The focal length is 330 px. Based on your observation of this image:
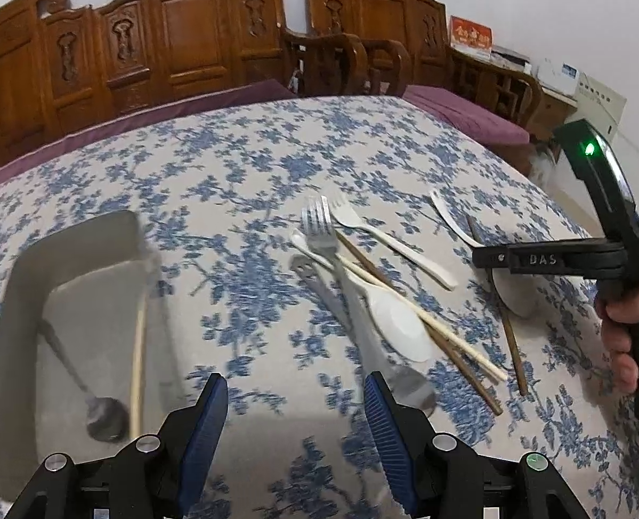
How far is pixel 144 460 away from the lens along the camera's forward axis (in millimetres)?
60

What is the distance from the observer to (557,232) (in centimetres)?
34.9

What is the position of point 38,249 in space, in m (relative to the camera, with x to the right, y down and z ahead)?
(-0.233, -0.017, 0.199)

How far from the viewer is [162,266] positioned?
0.257 meters

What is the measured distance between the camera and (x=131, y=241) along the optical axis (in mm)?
242

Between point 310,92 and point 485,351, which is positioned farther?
point 310,92

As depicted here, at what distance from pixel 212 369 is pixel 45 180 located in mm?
470

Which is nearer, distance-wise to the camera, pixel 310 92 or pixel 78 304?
pixel 78 304

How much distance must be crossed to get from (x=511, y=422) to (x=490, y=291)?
0.120 metres

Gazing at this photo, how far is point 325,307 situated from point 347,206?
0.418ft

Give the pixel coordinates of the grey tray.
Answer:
(9, 308)

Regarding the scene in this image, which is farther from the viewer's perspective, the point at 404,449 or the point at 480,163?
the point at 480,163

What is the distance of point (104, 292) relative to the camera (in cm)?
22.8

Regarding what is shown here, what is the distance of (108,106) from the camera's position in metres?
0.905

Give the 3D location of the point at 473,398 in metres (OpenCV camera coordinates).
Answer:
(0.105, 0.090, 0.188)

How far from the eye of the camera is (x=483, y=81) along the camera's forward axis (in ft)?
3.795

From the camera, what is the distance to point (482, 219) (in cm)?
34.2

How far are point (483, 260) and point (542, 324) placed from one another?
0.266ft
